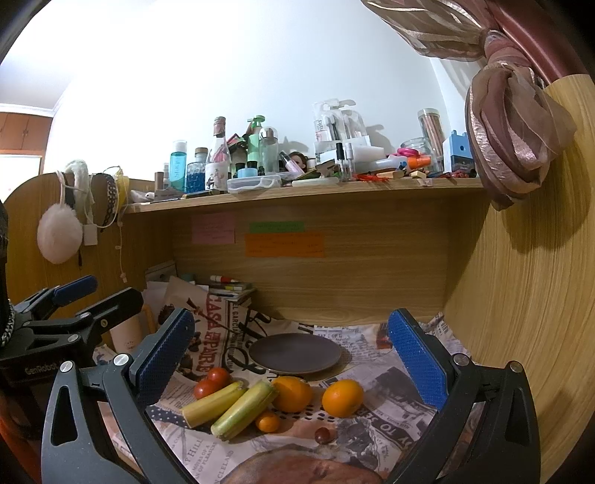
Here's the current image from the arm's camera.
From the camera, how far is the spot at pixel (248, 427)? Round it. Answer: About 25 centimeters from the camera.
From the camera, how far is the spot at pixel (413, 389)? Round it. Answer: About 30 centimeters from the camera.
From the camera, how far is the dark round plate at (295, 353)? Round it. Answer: About 47 centimeters from the camera.
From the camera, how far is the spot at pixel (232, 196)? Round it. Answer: About 36 centimeters from the camera.
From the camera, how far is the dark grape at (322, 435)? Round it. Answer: About 22 centimeters from the camera.
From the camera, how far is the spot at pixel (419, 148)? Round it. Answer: About 36 centimeters from the camera.
